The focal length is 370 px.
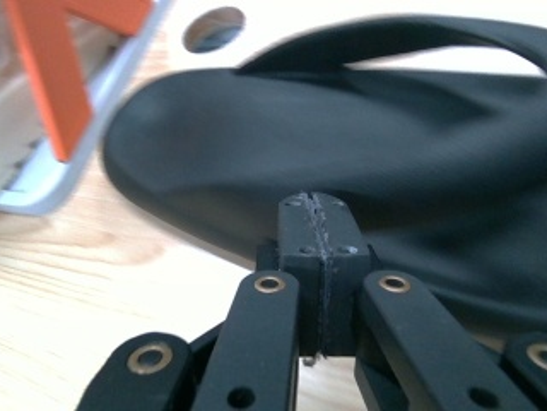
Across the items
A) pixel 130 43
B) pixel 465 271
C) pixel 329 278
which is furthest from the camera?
pixel 130 43

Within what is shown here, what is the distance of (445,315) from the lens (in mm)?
62

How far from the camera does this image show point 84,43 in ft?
0.808

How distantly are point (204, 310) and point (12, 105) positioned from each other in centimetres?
16.8

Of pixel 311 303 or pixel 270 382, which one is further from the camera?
pixel 311 303

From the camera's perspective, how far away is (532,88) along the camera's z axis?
14.7 cm

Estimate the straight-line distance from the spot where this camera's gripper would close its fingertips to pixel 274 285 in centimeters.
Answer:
4.1

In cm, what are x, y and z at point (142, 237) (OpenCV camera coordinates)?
(-6.9, 1.7, 19.8)

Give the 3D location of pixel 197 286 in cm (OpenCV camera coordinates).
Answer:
(-3.6, 3.8, 17.6)

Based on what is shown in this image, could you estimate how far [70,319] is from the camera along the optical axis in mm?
186

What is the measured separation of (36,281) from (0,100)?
0.345 feet

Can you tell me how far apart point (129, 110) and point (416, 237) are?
0.553 feet

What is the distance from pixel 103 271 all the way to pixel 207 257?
5.8 centimetres

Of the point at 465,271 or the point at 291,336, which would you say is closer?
the point at 291,336

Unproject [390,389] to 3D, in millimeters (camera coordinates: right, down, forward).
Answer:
(22, 34, 68)

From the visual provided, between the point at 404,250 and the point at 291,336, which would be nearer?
the point at 291,336

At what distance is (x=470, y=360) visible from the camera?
0.172 ft

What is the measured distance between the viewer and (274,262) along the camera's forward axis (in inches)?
3.50

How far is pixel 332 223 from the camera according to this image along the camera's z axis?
9.0cm

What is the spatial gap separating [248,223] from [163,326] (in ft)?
0.208

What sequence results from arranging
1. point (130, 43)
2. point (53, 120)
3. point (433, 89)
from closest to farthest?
point (433, 89)
point (53, 120)
point (130, 43)

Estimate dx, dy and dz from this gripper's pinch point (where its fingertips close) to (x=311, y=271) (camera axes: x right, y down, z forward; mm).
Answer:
(-3, 7, -34)

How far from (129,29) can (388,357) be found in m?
0.274

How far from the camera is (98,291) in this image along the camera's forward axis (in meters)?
0.189

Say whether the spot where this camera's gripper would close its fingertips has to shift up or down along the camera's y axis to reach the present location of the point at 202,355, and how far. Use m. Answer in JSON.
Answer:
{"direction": "down", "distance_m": 0.020}

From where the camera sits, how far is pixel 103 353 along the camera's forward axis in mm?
173

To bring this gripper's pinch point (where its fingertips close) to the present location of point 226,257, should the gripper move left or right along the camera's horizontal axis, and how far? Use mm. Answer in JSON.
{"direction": "left", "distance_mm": 33}
